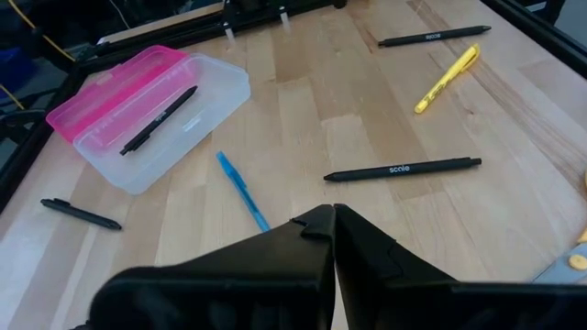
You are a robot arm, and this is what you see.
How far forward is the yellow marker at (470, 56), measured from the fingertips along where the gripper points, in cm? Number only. 28.7
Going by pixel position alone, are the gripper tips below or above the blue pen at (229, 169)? below
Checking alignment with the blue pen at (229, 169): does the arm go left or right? left
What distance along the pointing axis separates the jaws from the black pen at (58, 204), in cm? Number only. 22.3
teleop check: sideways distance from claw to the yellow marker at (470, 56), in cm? right: 20.0
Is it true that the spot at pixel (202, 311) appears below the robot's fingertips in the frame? yes
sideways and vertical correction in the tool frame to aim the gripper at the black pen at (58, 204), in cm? left: 30.0 and down: 10.9
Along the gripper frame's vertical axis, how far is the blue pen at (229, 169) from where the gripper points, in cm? down: 6.0
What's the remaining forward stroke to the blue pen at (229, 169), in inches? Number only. 8.5
